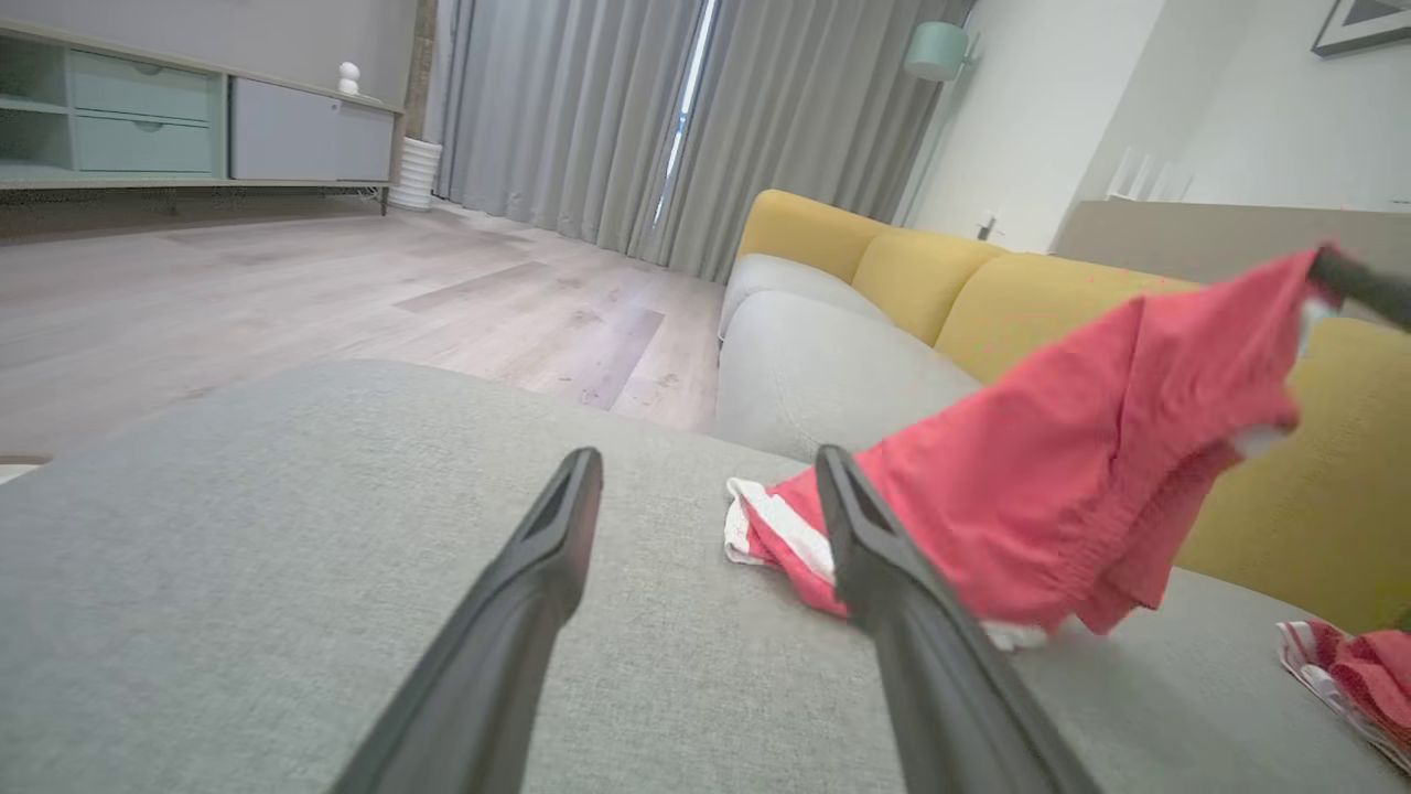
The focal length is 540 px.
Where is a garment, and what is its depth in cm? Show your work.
Pixel: (1045, 483)
Edges: (1072, 333), (1187, 533)
Span in pixels = sqrt((1187 - 1072)**2 + (533 - 333)**2) = 231 px
Real span ~ 10.8 cm
Distance from the camera = focal length * real span / span in pixels = 540 * 10.8 / 231 = 25.2 cm
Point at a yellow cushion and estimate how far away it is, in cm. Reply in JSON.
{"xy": [918, 266], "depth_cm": 193.4}
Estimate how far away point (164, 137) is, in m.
1.436
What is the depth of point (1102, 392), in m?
0.253
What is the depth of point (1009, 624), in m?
0.276
